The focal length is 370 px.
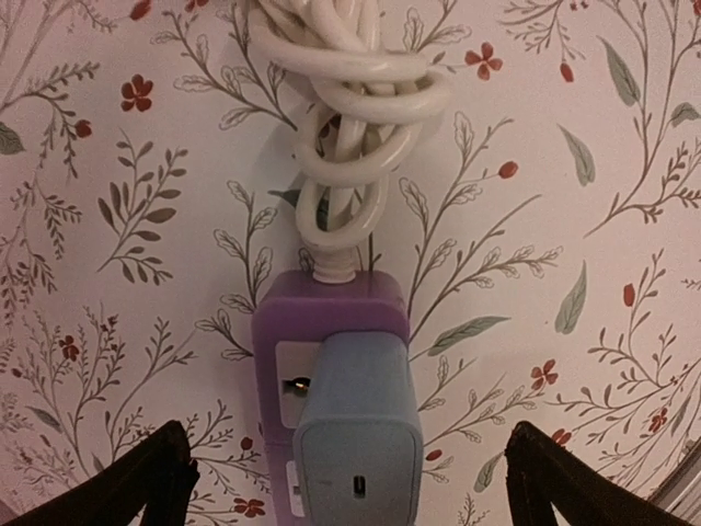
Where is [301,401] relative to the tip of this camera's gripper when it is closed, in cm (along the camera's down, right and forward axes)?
(-0.5, -1.5, 2.3)

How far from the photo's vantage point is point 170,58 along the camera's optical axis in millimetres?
122

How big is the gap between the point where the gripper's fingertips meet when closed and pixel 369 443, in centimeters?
2.7

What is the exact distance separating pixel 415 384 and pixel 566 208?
3.70 inches

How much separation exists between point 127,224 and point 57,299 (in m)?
0.063

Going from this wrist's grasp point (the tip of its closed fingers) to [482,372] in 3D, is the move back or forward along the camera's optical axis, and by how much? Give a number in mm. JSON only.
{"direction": "forward", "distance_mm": 52}

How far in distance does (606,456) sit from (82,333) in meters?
0.286

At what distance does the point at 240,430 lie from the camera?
15.5 cm

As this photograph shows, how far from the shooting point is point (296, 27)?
0.318 ft

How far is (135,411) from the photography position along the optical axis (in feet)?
0.512

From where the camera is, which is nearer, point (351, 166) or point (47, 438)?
point (351, 166)

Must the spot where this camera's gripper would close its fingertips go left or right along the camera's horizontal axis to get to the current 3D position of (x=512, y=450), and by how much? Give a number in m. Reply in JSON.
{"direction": "right", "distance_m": 0.047}

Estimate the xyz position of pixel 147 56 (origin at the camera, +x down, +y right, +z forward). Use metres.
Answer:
(-0.081, -0.081, 0.122)

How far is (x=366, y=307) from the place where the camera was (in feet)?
0.356

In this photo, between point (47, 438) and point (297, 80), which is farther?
point (47, 438)

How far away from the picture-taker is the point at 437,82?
92mm

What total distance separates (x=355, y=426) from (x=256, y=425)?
0.104 metres

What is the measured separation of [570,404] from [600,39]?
0.166m

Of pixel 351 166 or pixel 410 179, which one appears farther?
pixel 410 179

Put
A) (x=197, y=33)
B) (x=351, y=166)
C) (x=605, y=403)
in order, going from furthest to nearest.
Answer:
(x=605, y=403), (x=197, y=33), (x=351, y=166)

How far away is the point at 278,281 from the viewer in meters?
0.124

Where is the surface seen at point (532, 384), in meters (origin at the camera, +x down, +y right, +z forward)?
(0.056, 0.083, 0.146)

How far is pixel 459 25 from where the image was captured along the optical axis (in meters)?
0.117

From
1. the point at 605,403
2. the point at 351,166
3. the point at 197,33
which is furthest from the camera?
the point at 605,403

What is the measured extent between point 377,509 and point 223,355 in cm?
9.5

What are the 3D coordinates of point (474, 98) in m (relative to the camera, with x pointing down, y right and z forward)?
(-0.058, 0.047, 0.123)

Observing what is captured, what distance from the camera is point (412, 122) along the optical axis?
0.092 meters
